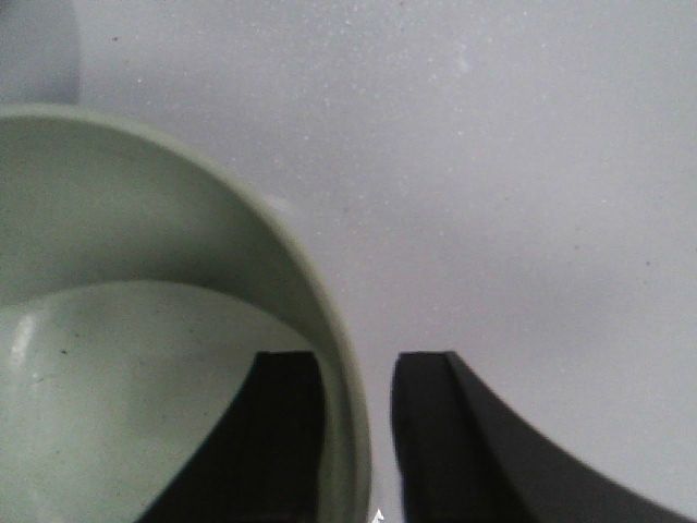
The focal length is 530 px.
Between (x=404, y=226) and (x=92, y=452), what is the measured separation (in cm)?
11.1

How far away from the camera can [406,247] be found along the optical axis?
0.156m

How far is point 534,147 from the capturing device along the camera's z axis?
15.4 cm

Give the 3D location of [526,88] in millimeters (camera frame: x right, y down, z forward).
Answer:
(52, -46, 155)

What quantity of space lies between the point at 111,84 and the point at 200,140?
33 millimetres

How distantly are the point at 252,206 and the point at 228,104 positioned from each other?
0.033m

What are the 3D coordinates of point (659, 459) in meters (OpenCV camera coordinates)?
(0.086, 0.058, 0.148)

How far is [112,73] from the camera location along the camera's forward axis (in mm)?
164

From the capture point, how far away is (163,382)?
156 millimetres

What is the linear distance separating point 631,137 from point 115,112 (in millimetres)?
150

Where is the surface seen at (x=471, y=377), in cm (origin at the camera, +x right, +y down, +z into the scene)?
(2.4, 2.4, 10.3)

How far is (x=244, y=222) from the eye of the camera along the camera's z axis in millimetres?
152

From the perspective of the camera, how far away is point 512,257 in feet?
0.503

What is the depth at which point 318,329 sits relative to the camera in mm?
156

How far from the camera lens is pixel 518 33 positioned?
0.156 metres

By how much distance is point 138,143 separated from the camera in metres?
0.132

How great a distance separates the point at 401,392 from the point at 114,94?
0.414 feet

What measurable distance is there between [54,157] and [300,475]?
9.7cm
